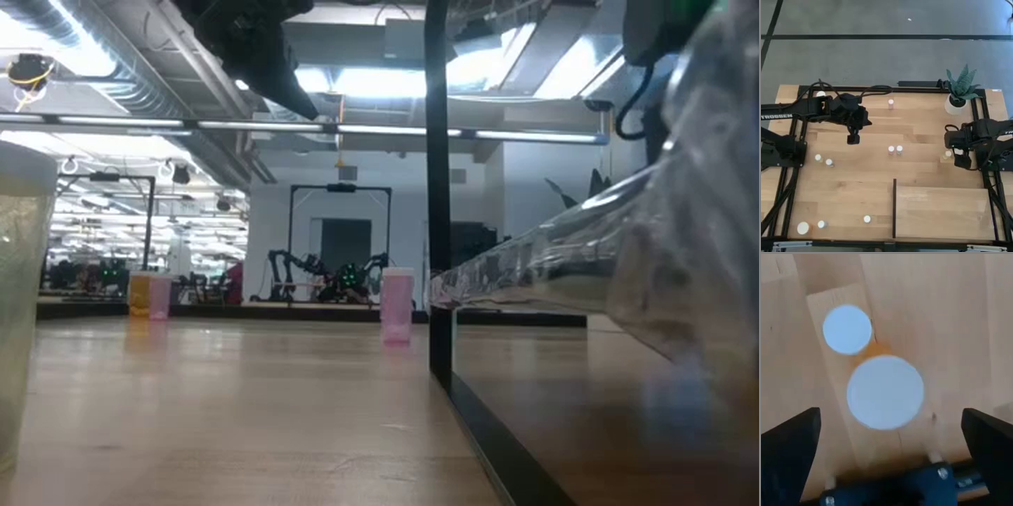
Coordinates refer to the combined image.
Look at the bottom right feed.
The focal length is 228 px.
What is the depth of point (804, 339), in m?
0.18
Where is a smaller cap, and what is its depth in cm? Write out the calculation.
Location: (847, 329)
Edges: (829, 312), (864, 347)
Apparent size = √((864 - 829)² + (347 - 312)²) = 49 px
True size ≈ 2.6 cm
Distance from the camera = focal length × true size / apparent size = 228 × 2.6 / 49 = 12.1 cm
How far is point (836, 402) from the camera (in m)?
0.20
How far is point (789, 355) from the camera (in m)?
0.18
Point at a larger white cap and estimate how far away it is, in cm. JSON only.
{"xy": [885, 391], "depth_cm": 13.0}
